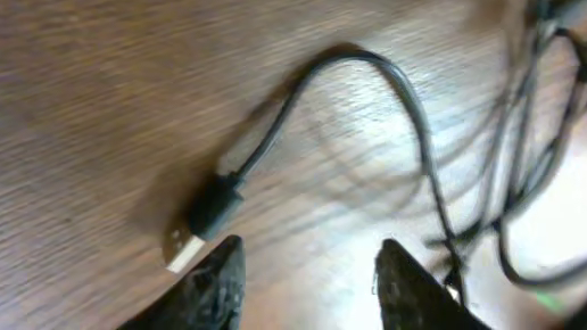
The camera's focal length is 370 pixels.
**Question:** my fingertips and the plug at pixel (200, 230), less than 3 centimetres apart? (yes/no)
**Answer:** no

